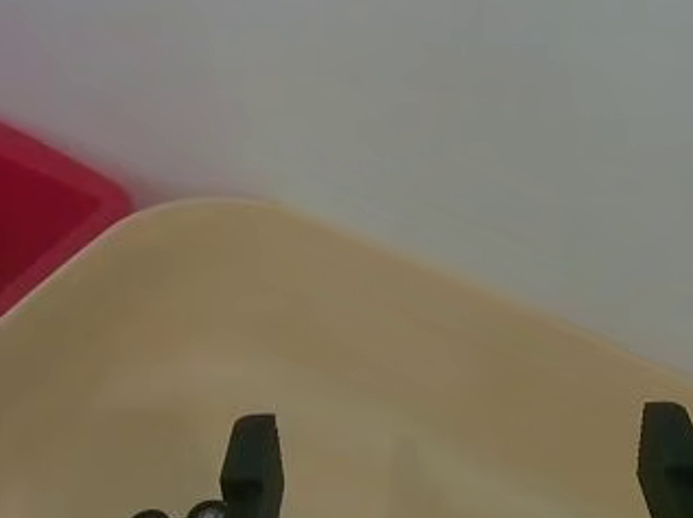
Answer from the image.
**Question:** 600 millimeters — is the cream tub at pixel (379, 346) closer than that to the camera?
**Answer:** Yes.

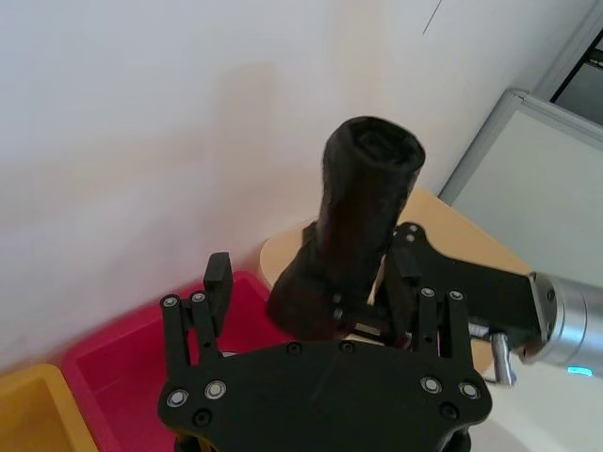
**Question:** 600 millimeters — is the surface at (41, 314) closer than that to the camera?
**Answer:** Yes.

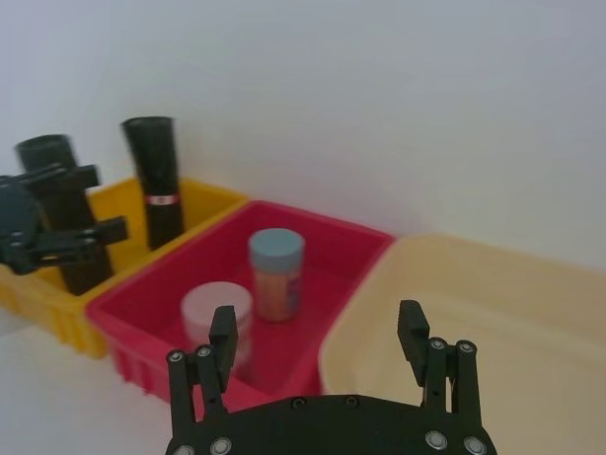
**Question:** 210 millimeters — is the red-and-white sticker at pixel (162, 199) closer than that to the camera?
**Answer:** No.

